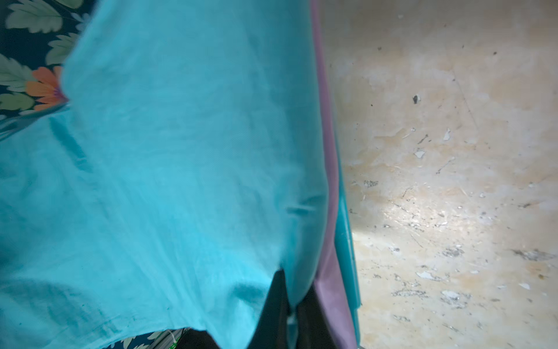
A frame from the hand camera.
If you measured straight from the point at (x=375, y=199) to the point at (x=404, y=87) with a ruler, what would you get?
about 0.105 m
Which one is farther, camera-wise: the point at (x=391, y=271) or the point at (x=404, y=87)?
the point at (x=391, y=271)
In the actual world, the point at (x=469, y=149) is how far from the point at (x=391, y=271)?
about 0.148 m
